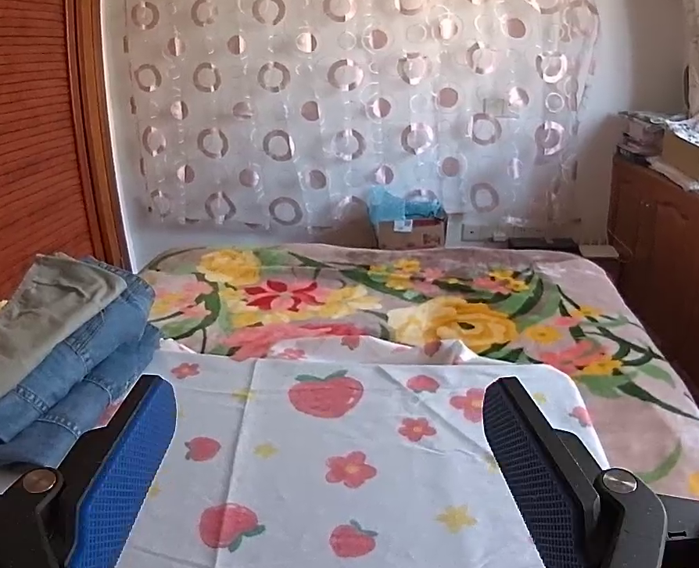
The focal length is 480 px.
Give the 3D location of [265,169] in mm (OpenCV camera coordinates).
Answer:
(-383, -522, 2209)

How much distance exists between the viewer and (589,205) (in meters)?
2.13

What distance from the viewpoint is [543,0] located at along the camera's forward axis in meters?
1.79

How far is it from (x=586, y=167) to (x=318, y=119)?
1.25m

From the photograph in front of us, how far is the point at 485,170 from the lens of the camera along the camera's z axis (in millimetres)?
2117

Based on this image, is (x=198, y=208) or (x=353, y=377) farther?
(x=198, y=208)

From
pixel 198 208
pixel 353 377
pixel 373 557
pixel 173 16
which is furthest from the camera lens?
pixel 198 208

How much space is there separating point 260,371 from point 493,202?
1.83 m

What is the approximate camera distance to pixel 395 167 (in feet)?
7.08

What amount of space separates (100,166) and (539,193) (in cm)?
181.0

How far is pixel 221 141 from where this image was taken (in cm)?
217.7

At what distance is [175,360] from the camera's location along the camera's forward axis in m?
0.58

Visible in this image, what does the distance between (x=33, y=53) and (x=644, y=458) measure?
157.1cm

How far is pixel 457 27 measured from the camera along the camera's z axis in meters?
1.89

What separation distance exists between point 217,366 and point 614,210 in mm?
2103

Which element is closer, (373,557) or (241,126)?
(373,557)

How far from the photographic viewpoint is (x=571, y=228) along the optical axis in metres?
2.17

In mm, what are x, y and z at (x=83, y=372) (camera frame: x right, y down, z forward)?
(-269, 92, 449)

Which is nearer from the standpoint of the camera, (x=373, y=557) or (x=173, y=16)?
(x=373, y=557)

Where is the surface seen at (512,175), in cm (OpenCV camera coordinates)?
(73.5, -47.9, 211.3)

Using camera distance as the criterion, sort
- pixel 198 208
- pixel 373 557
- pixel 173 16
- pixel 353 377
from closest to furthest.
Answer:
pixel 373 557
pixel 353 377
pixel 173 16
pixel 198 208

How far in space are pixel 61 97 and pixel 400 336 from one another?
3.635 feet

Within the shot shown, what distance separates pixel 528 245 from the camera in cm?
205.8
